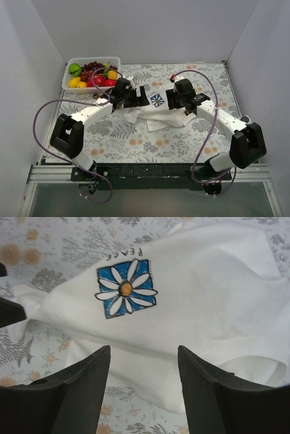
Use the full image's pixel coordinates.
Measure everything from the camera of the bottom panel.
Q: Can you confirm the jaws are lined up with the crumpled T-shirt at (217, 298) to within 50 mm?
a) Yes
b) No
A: b
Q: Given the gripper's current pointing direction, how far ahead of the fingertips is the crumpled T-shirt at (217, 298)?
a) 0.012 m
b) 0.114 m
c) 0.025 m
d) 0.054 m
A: b
